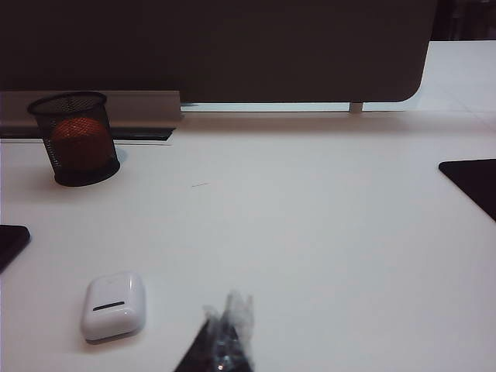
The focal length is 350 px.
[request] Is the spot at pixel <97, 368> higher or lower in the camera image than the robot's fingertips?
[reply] lower
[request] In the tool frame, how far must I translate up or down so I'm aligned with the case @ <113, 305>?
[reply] down 13.0 cm
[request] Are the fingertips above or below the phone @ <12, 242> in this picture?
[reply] below
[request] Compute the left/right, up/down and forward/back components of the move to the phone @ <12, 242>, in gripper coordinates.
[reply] left 23.0 cm, down 14.7 cm and forward 19.9 cm
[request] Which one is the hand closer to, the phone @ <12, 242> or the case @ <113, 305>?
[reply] case
